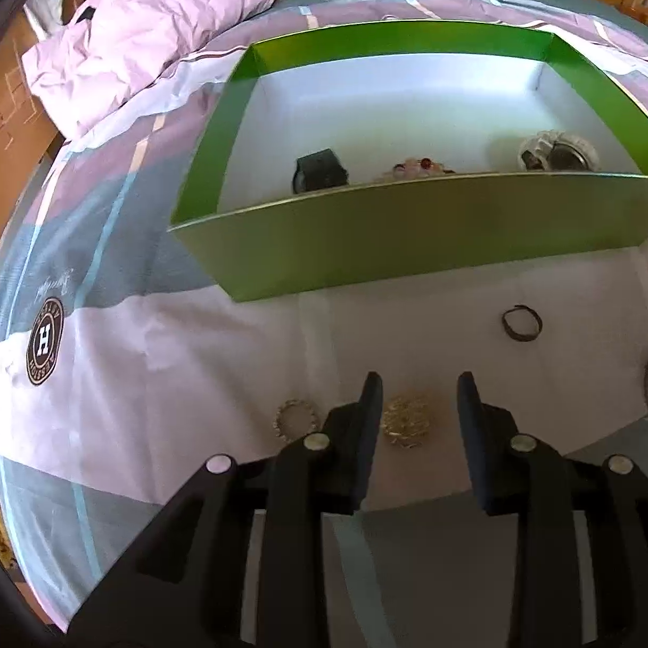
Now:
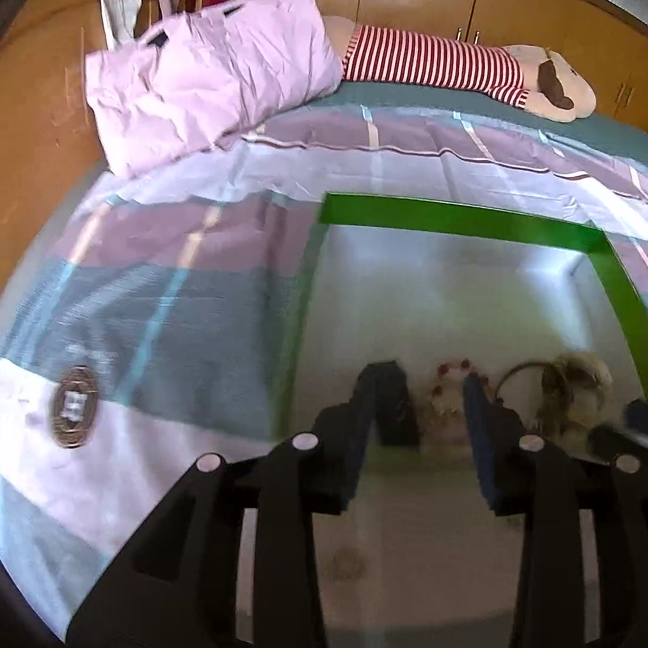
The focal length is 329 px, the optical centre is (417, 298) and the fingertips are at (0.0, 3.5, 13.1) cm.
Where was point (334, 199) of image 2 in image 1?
[260, 46]
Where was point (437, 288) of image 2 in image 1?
[386, 110]
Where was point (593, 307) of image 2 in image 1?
[567, 112]
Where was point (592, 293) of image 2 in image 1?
[563, 99]
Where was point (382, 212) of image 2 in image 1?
[311, 47]
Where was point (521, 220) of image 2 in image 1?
[463, 28]
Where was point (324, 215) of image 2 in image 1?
[251, 62]
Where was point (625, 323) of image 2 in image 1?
[606, 116]
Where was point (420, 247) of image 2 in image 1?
[362, 79]
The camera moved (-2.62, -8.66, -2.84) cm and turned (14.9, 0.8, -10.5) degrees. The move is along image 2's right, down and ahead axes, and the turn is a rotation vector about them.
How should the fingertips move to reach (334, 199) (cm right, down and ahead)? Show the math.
In image 1: (260, 46)
Lens distortion: too large to triangulate
Estimated depth ~ 26.1 cm
Right of the camera ~ -7.0 cm
Down from the camera ~ -8.3 cm
From the fingertips = (right, down, depth) - fingertips = (-7.0, -8.3, 26.1) - (0.0, 3.5, 13.1) = (-7.0, -11.8, 13.0) cm
Between the fingers? no
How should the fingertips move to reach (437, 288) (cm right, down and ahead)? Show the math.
In image 1: (386, 110)
Lens distortion: too large to triangulate
Estimated depth ~ 30.5 cm
Right of the camera = (x - centre x) * depth / focal length = (437 - 417) * 30.5 / 329 = 1.9 cm
Down from the camera = (y - centre y) * depth / focal length = (288 - 298) * 30.5 / 329 = -0.9 cm
From the fingertips = (right, down, depth) - fingertips = (1.9, -0.9, 30.5) - (0.0, 3.5, 13.1) = (1.9, -4.4, 17.4) cm
Between the fingers? no
